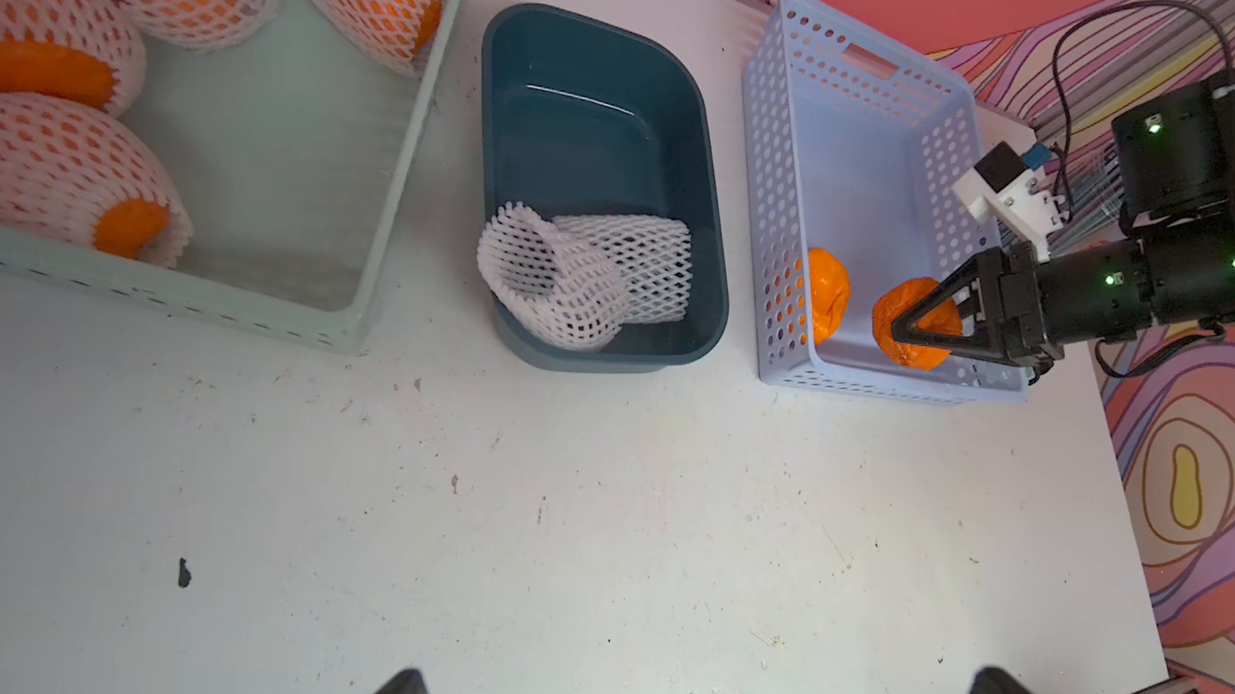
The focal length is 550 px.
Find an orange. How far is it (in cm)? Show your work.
Pixel: (830, 279)
Opposite edges: (828, 252), (832, 334)
Size in the image = √((832 - 828)² + (334 - 252)²) = 82 px
True size ≈ 6.5 cm
Depth = focal length · true size / size in the image = 550 · 6.5 / 82 = 43.6 cm
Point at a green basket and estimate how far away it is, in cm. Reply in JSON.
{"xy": [279, 127], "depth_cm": 34.6}
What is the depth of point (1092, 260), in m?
0.36
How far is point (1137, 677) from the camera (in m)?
0.61
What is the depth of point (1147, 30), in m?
0.70
